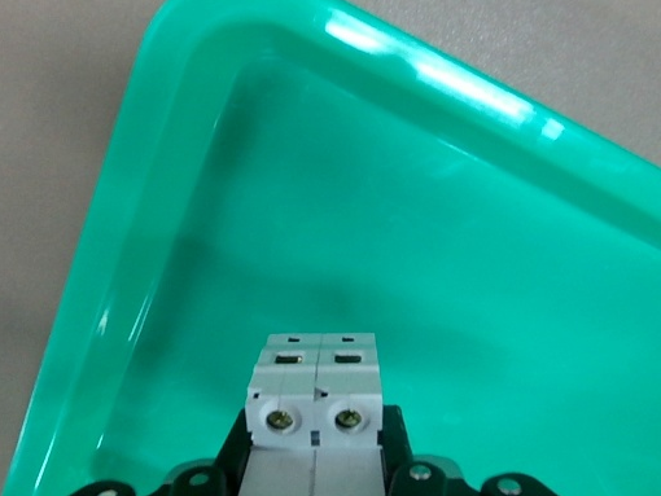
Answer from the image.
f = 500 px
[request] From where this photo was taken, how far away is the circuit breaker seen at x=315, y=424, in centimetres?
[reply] 12.9
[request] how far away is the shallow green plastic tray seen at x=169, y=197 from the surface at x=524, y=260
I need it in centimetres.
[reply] 13.8
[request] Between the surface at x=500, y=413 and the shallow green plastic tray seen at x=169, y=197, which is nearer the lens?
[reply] shallow green plastic tray seen at x=169, y=197
